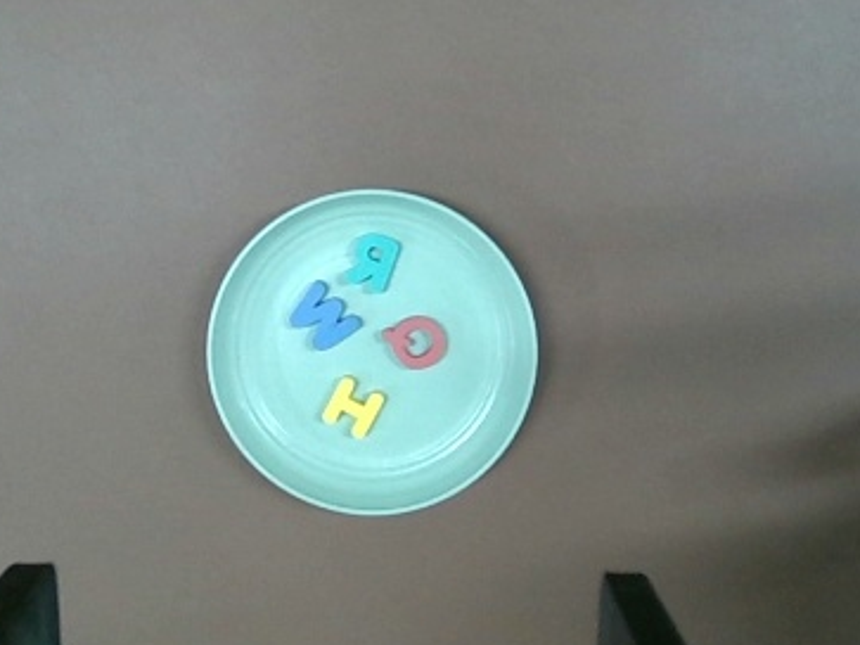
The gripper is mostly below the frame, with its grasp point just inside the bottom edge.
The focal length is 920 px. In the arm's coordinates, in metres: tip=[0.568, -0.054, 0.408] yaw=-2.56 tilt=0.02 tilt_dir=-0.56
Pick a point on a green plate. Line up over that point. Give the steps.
Green plate: pixel (453, 373)
Where the gripper would land: (377, 322)
Gap right in the image ≈ 0.047 m
Gap up in the image ≈ -0.033 m
Image right, in the arm's axes = (cos(yaw), sin(yaw)) = (cos(-2.56), sin(-2.56)) = (-0.836, -0.549)
Image up, in the arm's axes = (-sin(yaw), cos(yaw)) = (0.549, -0.836)
Move = gap right × image right + gap up × image up = 0.047 × (-0.836, -0.549) + (-0.033) × (0.549, -0.836) = (-0.057, 0.002) m
Goal = tip + move = (0.568, -0.054) + (-0.057, 0.002) = (0.511, -0.052) m
Distance to move = √((-0.057)² + 0.002²) = 0.057 m
Lined up before the move (within 0.02 m)? 0.057 ≥ 0.02, so no
